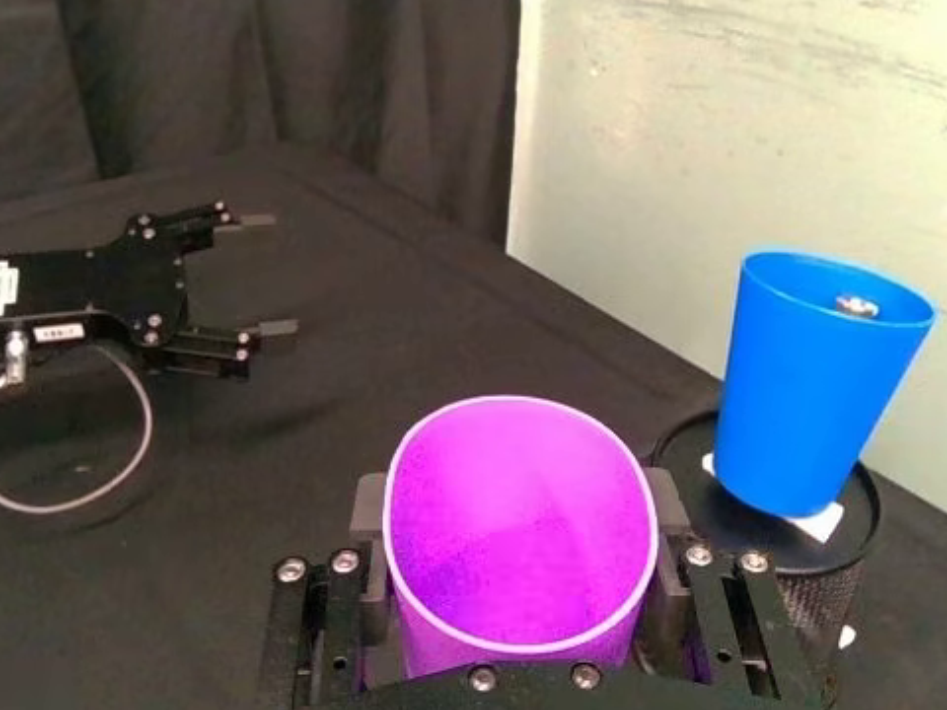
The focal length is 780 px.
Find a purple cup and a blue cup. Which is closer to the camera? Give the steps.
Purple cup: pixel (521, 535), depth ≈ 17.1 cm
Blue cup: pixel (827, 336), depth ≈ 24.2 cm
Depths: 17.1 < 24.2
Closer to the camera: purple cup
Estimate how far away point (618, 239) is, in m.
0.961
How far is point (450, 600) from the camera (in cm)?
17.2
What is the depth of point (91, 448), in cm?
44.8
